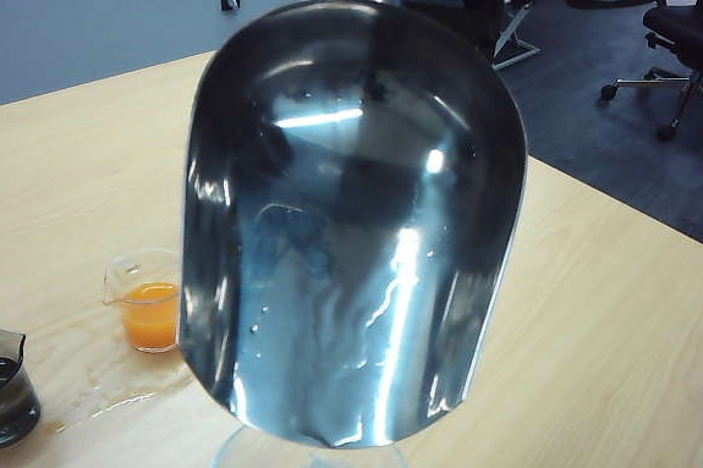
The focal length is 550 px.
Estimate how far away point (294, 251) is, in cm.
19.0
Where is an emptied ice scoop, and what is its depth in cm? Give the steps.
Position in the image: (329, 308)
Edges: (185, 203), (509, 244)
Apparent size = sqrt((509 - 185)**2 + (244 - 203)**2) = 327 px
Actual size ~ 12.1 cm
Distance from the camera = focal length * actual size / apparent size = 550 * 12.1 / 327 = 20.4 cm
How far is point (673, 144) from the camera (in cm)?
260.4
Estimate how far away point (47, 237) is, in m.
0.511
